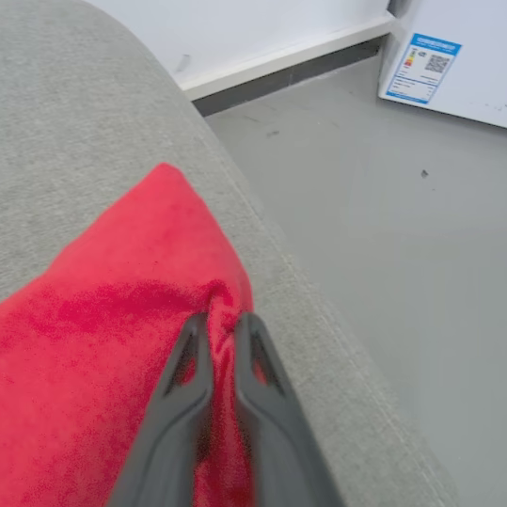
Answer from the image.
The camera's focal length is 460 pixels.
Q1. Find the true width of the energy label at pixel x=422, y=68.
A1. Around 7.7 cm

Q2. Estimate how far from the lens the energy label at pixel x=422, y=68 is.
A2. Around 73.5 cm

